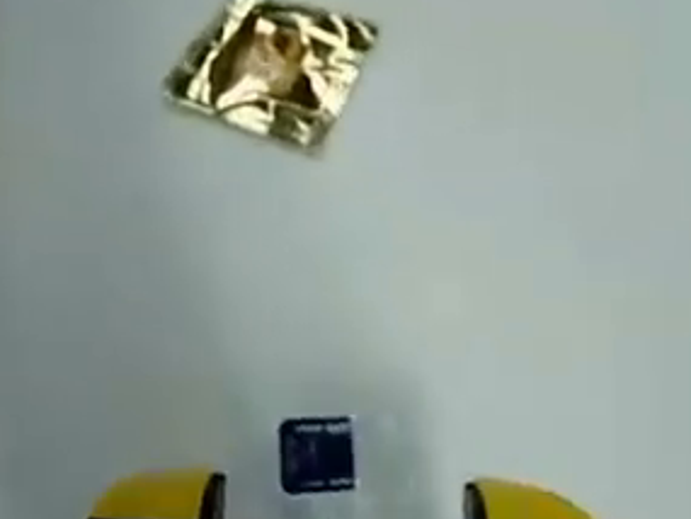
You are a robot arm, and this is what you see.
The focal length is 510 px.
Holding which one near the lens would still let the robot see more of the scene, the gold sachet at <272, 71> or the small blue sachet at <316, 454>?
the small blue sachet
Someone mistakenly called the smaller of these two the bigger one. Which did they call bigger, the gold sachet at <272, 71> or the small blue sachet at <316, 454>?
the small blue sachet
